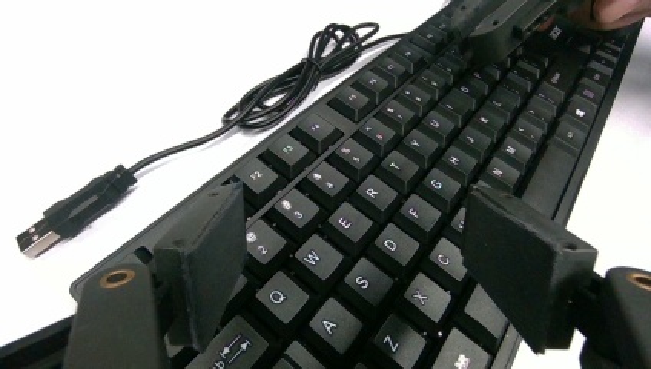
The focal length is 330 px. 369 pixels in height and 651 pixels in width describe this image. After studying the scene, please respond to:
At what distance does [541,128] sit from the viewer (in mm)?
179

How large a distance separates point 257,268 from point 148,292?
61 mm

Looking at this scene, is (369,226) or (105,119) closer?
(369,226)

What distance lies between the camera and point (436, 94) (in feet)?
0.602

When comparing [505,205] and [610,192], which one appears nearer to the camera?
[505,205]

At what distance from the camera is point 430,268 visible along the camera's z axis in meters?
0.124

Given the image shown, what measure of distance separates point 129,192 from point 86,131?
0.047 meters

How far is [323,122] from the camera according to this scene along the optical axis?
0.157 meters

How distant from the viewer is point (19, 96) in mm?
173

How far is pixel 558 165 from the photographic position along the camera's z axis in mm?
165

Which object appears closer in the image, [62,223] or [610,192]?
[62,223]

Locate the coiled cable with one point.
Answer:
[307,69]

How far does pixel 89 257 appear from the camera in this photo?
130 millimetres

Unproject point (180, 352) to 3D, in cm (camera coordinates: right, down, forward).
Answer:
(-4.1, 4.7, 9.3)

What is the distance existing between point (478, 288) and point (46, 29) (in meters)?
0.280

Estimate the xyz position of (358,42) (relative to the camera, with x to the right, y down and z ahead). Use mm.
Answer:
(21, -91, 214)

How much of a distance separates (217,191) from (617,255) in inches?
7.27

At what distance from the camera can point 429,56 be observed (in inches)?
8.15
